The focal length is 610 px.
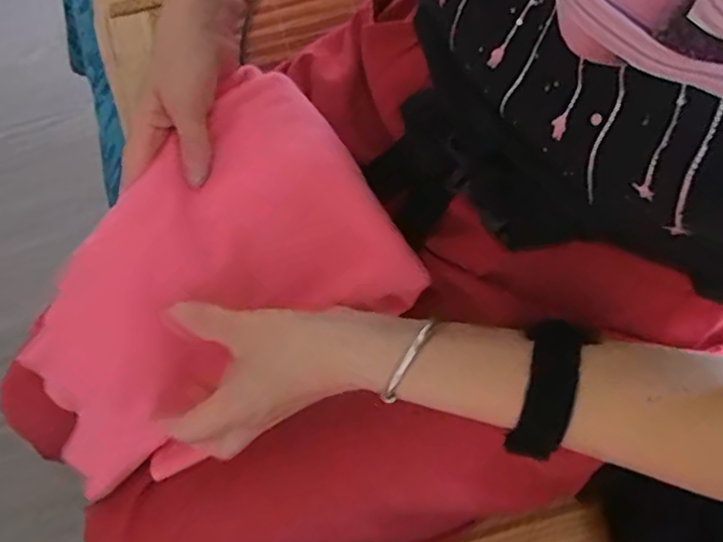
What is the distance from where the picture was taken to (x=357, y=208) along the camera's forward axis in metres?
0.391

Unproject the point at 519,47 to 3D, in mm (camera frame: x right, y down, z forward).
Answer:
(65, -93, 255)

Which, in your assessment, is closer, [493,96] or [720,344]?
[493,96]

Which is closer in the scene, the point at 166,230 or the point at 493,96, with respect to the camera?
the point at 493,96

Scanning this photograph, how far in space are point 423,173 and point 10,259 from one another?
0.890 m

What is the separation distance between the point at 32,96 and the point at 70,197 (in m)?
0.207

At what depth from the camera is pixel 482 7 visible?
0.852 feet

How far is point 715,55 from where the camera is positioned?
0.618 feet

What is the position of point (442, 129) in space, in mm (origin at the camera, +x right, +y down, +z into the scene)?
(46, -82, 356)

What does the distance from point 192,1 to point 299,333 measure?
0.714ft

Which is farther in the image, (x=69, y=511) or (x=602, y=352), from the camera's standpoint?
(x=69, y=511)

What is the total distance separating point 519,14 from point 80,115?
104.4 cm

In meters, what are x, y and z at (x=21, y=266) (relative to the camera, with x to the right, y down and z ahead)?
(-0.585, -0.008, 1.013)

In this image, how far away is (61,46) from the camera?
110.2cm

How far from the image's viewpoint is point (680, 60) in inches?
7.77

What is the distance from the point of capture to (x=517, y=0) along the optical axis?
0.247 meters

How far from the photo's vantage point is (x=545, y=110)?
25.7cm

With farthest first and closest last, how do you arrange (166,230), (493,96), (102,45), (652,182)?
(102,45), (166,230), (493,96), (652,182)

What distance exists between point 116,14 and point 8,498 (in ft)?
2.745

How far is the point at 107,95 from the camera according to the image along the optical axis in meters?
0.546

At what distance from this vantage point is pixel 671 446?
28.1 centimetres

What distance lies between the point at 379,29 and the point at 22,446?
0.946 m

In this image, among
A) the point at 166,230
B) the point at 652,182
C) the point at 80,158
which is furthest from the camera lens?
the point at 80,158
